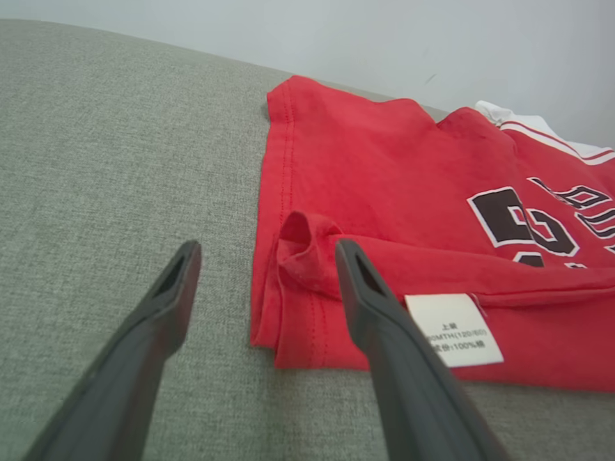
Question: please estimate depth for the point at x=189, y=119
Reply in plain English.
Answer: It's 8.4 in away.

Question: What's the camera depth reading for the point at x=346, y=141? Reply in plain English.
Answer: The point at x=346, y=141 sits about 8.5 in away.

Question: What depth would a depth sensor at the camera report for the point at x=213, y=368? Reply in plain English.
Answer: 4.7 in.

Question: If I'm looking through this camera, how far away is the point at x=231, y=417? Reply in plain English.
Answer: It's 4.5 in away.

